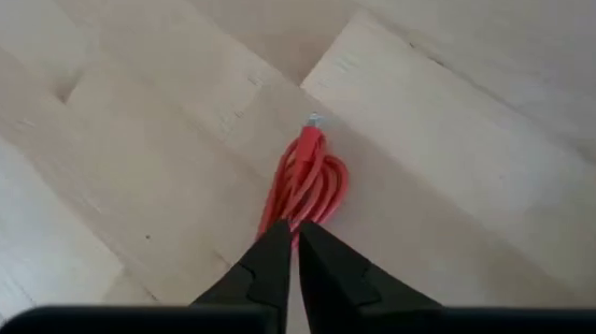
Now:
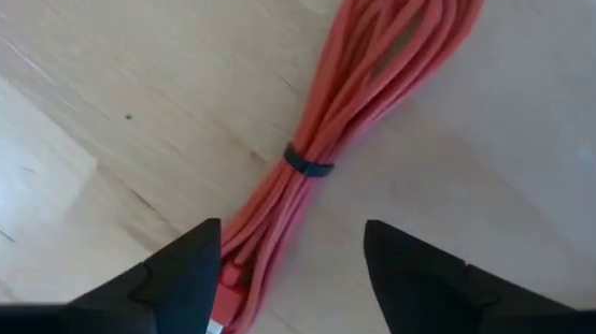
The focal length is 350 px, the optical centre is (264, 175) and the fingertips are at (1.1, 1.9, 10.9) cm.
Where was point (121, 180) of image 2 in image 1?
[138, 281]
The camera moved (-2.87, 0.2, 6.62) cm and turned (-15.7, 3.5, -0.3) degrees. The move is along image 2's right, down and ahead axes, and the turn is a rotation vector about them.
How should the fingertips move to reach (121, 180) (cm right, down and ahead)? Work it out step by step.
In image 1: (138, 281)
Lens distortion: small
Corrected for the turn = (138, 281) rotated by (15.7, -3.5, 0.3) degrees = (119, 183)
Parallax in y = 183 - 180 = 3 px, too small to triangulate
Depth by eye: about 14.1 cm
Right of the camera = (x - centre x) * depth / focal length = (121 - 264) * 14.1 / 350 = -5.8 cm
Down from the camera = (y - centre y) * depth / focal length = (180 - 175) * 14.1 / 350 = 0.2 cm
Offset = (right, down, depth) - fingertips = (-5.8, 0.2, 14.1) - (1.1, 1.9, 10.9) = (-6.9, -1.7, 3.2) cm
Would the fingertips close on that exact spot? no
